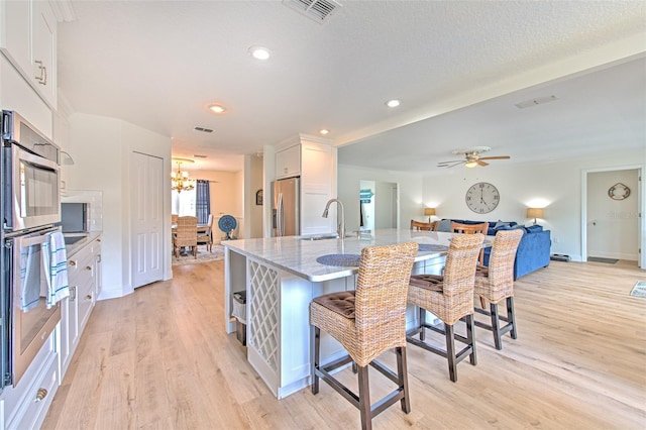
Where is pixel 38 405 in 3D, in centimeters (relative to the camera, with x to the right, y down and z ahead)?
(-139, 93, 134)

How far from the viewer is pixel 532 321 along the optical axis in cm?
282

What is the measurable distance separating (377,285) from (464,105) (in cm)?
231

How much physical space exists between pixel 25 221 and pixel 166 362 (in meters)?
1.42

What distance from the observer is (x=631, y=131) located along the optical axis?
4145mm

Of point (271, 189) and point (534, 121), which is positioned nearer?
point (534, 121)

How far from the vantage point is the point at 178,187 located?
6.65m

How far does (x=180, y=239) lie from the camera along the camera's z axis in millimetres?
5961

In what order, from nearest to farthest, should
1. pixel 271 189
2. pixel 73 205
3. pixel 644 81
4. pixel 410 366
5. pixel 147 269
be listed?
pixel 410 366 < pixel 644 81 < pixel 73 205 < pixel 147 269 < pixel 271 189

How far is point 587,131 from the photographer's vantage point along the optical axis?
4121 millimetres

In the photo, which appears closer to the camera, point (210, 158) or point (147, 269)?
point (147, 269)

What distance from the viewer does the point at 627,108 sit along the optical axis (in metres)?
3.15

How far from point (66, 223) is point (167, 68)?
2362 millimetres

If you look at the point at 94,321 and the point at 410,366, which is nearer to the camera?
the point at 410,366

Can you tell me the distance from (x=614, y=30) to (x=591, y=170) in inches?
227

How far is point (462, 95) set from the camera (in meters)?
2.74

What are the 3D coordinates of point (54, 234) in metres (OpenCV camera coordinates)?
(-1.36, 0.10, 1.39)

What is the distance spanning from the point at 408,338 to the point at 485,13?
2.26 metres

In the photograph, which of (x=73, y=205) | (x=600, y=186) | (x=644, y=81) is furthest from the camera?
(x=600, y=186)

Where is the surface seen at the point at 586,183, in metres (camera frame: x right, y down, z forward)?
(6.19, -0.75, 6.43)

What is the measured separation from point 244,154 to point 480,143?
4.69 m

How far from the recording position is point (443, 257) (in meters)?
2.73

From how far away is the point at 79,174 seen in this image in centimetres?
342
